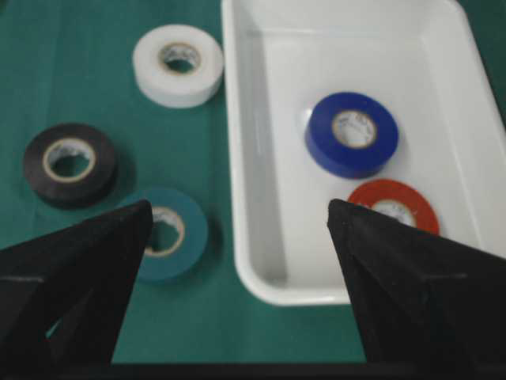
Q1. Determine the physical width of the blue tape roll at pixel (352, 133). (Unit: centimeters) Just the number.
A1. 7.1

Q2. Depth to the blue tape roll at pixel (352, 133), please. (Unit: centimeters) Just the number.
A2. 42.8

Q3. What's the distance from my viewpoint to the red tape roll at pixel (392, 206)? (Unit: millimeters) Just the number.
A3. 391

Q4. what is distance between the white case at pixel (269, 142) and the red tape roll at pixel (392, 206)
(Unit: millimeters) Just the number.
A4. 111

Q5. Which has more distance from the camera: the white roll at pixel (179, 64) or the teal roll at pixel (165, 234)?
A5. white roll

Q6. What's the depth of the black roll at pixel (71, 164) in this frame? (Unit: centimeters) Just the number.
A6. 39.5

